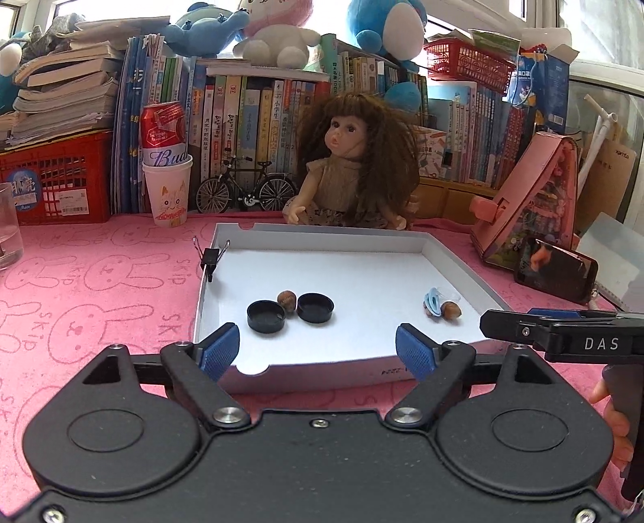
<question>Is it the pink rabbit-print cloth at column 98, row 290 or the white box lid at column 448, row 256 that's farther from the camera?</question>
<answer>the white box lid</answer>
<question>How much further away from here is the red can at column 164, row 135 than the black binder clip at column 209, row 258? (Unit: centimetres) Spell it out.</question>
<answer>six centimetres</answer>
<question>I want the one farther from the camera, the point at column 474, row 189 or the cat-printed paper cup at column 168, row 193.</question>
<answer>the point at column 474, row 189</answer>
<question>Of the point at column 383, row 274 and the brown nut at column 287, row 300, is the latter farther from the camera? Reply YES or NO.</question>
<answer>NO</answer>
<question>Estimate the camera's range to the point at column 450, row 280. (Unit: centimetres) Spell it out.</question>
<answer>thirty-seven centimetres</answer>
<question>The point at column 228, row 339 — depth? (Unit: centimetres) Spell it out.</question>
<answer>twelve centimetres</answer>
<question>How far is the point at column 181, row 277 from where the picture was taken? (Unit: centimetres) Spell it out.</question>
<answer>thirty centimetres</answer>
